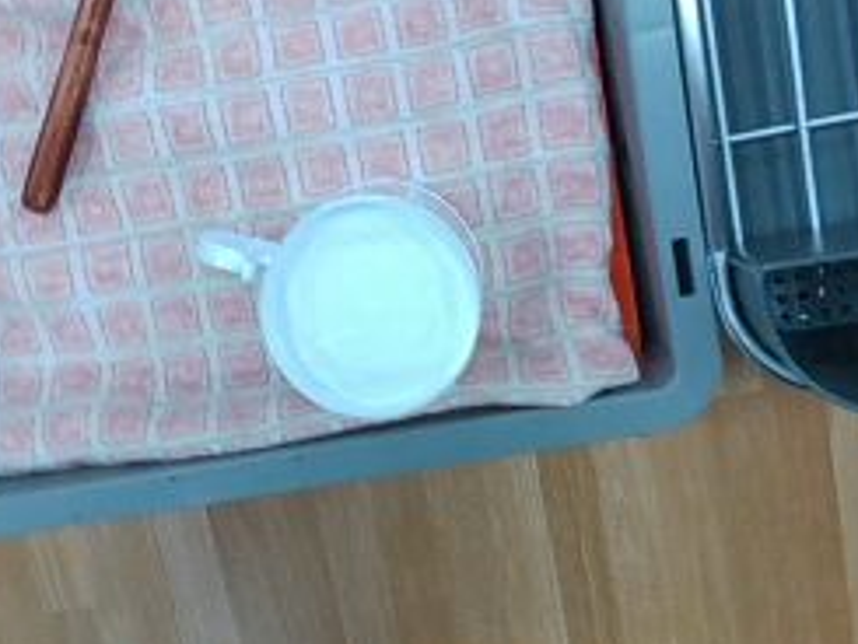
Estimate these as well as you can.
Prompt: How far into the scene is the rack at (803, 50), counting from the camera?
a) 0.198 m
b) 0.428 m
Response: b

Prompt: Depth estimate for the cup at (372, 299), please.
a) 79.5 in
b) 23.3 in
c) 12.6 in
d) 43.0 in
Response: c

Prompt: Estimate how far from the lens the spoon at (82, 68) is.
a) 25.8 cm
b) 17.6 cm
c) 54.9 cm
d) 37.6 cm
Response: d

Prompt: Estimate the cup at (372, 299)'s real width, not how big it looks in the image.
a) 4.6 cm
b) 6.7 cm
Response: b

